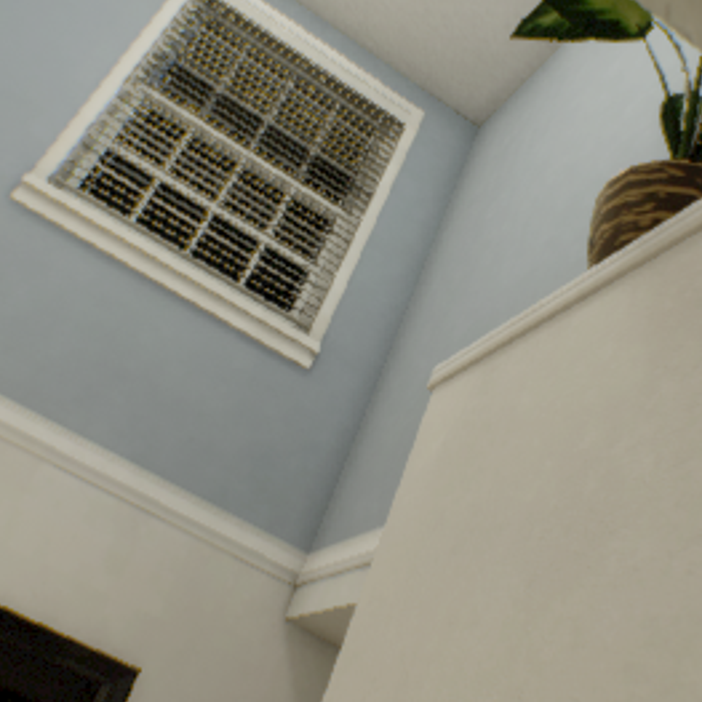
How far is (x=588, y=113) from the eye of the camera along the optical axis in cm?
305

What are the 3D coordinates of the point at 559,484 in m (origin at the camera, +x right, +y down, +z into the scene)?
(0.26, 0.16, 1.07)

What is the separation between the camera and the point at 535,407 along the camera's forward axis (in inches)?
48.5

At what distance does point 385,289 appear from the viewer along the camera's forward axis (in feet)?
12.6

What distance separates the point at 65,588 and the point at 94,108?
188 cm

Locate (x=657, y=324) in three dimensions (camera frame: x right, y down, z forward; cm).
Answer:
(39, -4, 105)

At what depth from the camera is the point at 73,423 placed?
121 inches

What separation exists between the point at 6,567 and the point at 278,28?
2.69 metres

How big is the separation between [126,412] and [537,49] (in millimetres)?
2476

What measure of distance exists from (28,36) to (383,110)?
5.50ft

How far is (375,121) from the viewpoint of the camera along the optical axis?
14.1 feet

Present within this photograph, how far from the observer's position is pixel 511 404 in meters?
1.31

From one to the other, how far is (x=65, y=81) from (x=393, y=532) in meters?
2.77

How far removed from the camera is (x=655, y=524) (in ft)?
2.84

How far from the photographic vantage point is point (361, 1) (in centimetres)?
405

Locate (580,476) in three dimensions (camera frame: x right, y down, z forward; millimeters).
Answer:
(281, 149, 1034)

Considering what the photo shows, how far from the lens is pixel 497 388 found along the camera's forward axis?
4.54 feet

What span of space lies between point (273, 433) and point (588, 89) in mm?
1805
